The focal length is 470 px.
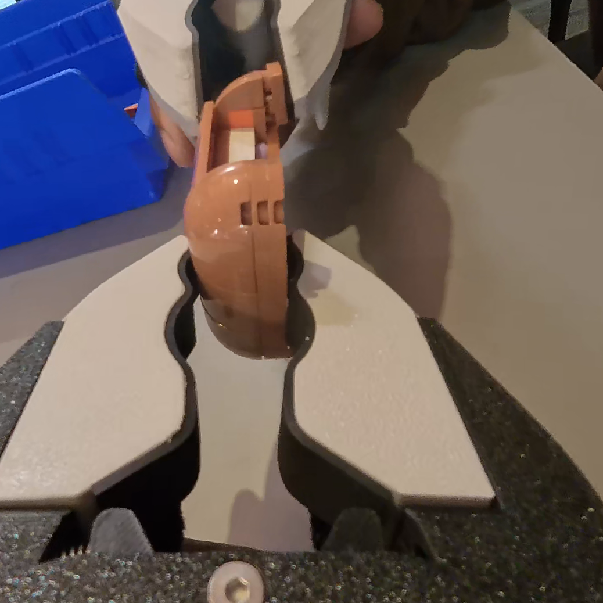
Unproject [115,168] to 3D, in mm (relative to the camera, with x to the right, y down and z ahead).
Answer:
(-117, -84, 275)

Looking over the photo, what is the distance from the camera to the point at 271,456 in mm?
186

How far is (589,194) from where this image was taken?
224 mm

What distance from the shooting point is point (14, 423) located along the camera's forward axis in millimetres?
69

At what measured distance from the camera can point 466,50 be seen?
0.319 metres

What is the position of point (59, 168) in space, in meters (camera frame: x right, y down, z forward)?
(-0.150, -0.083, 0.268)

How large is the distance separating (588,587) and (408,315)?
0.050m

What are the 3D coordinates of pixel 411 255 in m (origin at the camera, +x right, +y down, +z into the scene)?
(0.050, -0.022, 0.227)

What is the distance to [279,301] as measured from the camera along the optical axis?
0.357 ft

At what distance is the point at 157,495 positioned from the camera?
0.071m

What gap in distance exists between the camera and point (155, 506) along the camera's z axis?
7.3cm

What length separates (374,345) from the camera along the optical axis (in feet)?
0.297

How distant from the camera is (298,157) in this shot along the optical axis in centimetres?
29.6
